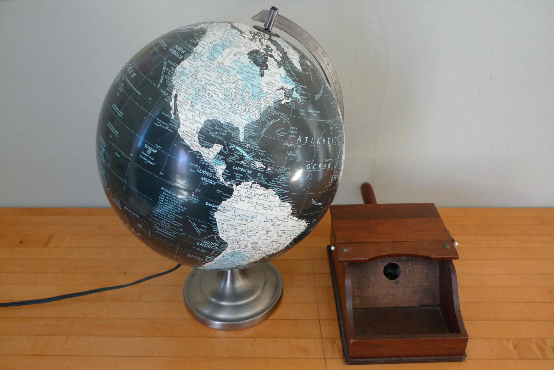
[request] What distance is the world globe at <219, 145> from the camera at (mm)? Roughly is fine.
[reply] I'd estimate 551mm.
[request] which is deeper the hinged box lid at <390, 232> or the spot at <369, 98>
[reply] Farther: the spot at <369, 98>
[request] distance from the world globe at <219, 145> to the globe stand at <232, 295> (mm)? Roughly is fine.
[reply] About 283mm apart.
[request] how far away is the wooden ballot box at <395, 284> from the camera in this shot
I need it in mm. Roughly is fine.
[reply] 745mm from the camera.
